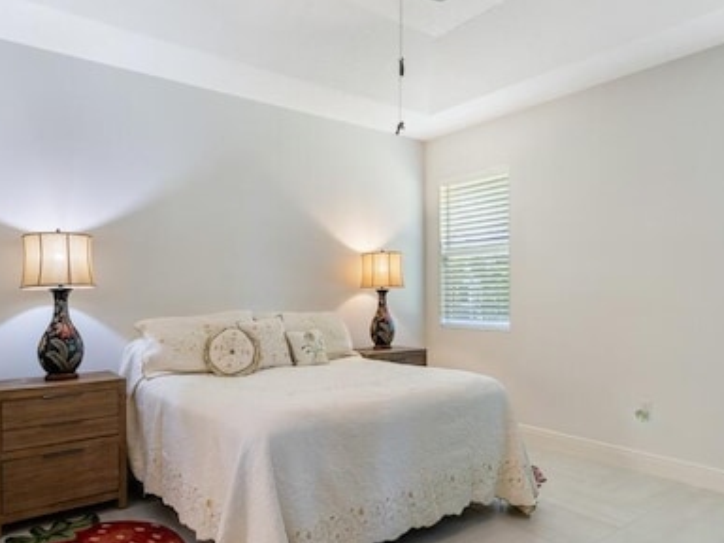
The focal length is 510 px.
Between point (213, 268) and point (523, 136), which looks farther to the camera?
point (523, 136)

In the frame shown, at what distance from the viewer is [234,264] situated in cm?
388

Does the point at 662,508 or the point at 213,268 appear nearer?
the point at 662,508

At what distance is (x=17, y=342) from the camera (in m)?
2.89

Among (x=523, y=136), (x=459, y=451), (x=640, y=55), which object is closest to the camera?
(x=459, y=451)

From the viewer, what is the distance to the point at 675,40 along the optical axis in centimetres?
341

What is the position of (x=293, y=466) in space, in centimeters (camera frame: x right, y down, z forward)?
(-28, 78, 195)

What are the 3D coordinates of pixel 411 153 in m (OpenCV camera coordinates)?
(0.46, -1.12, 5.22)

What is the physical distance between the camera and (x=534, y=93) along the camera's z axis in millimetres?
4144

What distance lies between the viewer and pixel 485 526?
2661 mm

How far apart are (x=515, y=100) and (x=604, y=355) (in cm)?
205

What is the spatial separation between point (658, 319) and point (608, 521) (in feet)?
4.79

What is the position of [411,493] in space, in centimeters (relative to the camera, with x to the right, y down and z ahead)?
(23, 105, 237)

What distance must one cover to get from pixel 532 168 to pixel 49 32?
11.6 feet

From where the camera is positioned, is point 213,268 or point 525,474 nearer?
point 525,474

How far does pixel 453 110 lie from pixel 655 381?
2.54 metres

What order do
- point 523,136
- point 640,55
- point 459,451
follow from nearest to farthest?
point 459,451
point 640,55
point 523,136

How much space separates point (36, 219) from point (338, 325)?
2156 mm

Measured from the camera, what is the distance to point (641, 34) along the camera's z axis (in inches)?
131

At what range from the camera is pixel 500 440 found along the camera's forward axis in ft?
9.27

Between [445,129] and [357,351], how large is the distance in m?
2.25

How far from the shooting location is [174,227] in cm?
358

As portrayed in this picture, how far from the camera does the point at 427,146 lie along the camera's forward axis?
531 cm
